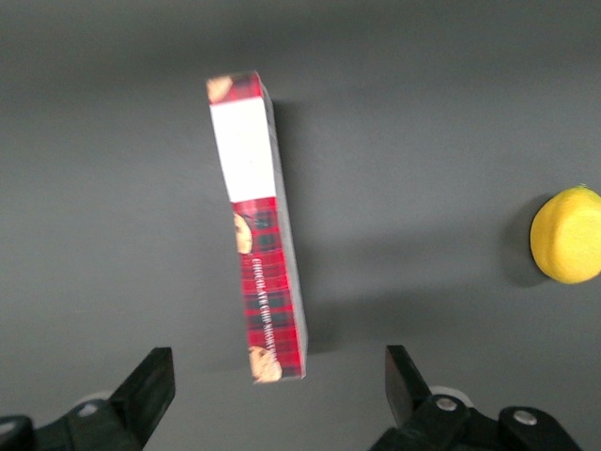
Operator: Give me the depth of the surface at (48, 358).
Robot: About 40.9 cm
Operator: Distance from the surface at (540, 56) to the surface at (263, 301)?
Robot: About 34.0 cm
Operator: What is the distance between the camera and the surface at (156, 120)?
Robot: About 37.5 cm
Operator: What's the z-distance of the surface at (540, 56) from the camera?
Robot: About 34.0 cm
